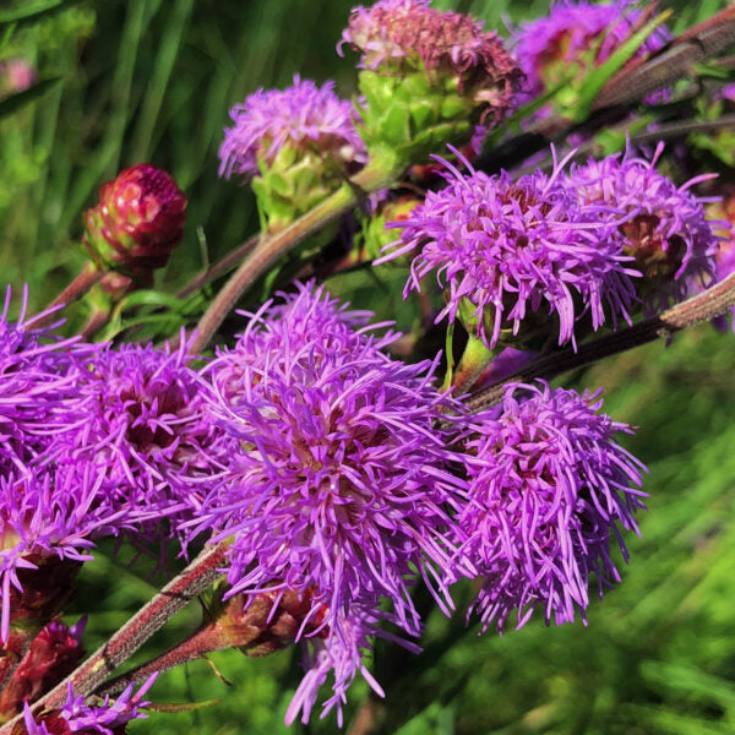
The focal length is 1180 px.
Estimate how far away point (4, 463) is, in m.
0.148
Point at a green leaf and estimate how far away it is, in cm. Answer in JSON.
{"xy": [614, 66], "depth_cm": 17.6}
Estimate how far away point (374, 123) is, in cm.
17.1
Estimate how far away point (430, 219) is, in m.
0.148
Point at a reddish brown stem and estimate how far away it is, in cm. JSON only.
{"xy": [163, 662], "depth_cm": 14.8}
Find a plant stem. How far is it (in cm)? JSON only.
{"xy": [287, 245], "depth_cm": 18.2}
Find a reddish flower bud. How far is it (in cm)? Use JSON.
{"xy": [136, 222], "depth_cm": 17.7}
